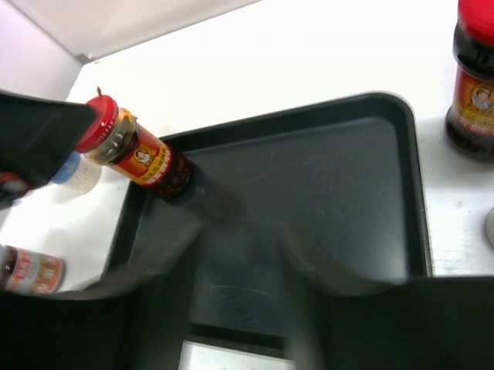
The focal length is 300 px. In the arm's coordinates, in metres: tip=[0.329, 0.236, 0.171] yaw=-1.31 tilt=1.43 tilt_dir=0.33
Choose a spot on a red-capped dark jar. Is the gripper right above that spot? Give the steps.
Red-capped dark jar: pixel (471, 113)
Where the gripper would land: (323, 286)
Error right in the picture ~ 0.134 m
Error up in the picture ~ 0.087 m
Picture right, in the arm's axes = (cos(yaw), sin(yaw)) = (cos(-1.31), sin(-1.31)) = (0.258, -0.966)
Picture up, in the arm's axes = (-sin(yaw), cos(yaw)) = (0.966, 0.258)
Move = error right * picture right + error up * picture up = 0.134 * (0.258, -0.966) + 0.087 * (0.966, 0.258) = (0.119, -0.107) m
Goal = tip + move = (0.329, 0.236) + (0.119, -0.107) = (0.448, 0.129) m
Distance to move = sqrt(0.119**2 + (-0.107)**2) = 0.160 m
Lined up (within 0.02 m)? 0.160 >= 0.02, so no
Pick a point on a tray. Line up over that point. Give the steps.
Tray: pixel (329, 169)
Where the gripper would land: (323, 286)
Error right in the picture ~ 0.024 m
Error up in the picture ~ 0.113 m
Picture right, in the arm's axes = (cos(yaw), sin(yaw)) = (cos(-1.31), sin(-1.31)) = (0.258, -0.966)
Picture up, in the arm's axes = (-sin(yaw), cos(yaw)) = (0.966, 0.258)
Move = error right * picture right + error up * picture up = 0.024 * (0.258, -0.966) + 0.113 * (0.966, 0.258) = (0.115, 0.006) m
Goal = tip + move = (0.329, 0.236) + (0.115, 0.006) = (0.444, 0.242) m
Distance to move = sqrt(0.115**2 + 0.006**2) = 0.115 m
Lined up before the move (within 0.02 m)? 0.115 >= 0.02, so no
